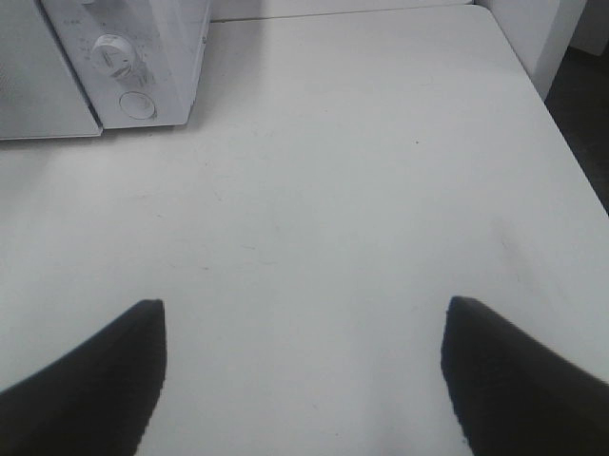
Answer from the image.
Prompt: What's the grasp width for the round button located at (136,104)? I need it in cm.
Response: Somewhere near 3.4 cm.

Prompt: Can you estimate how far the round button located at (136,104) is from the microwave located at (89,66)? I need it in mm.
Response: Straight line: 56 mm.

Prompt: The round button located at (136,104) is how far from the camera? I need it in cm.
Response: 50.1 cm, roughly.

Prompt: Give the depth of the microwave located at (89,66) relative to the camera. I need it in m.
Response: It's roughly 0.466 m from the lens.

